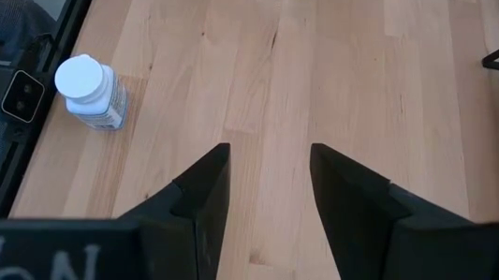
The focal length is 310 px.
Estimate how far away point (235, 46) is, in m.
0.377
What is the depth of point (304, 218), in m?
0.316
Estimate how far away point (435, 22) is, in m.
0.420
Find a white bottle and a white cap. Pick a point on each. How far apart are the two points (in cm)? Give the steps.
White bottle: at (90, 87), depth ≈ 25.8 cm
White cap: at (80, 72), depth ≈ 26.1 cm
Offset in the image plane ≈ 1.7 cm
Depth offset = 26.1 − 25.8 = 0.3 cm
Total distance = √(offset in the image plane² + depth offset²) = √(1.7² + 0.3²) = 1.7 cm
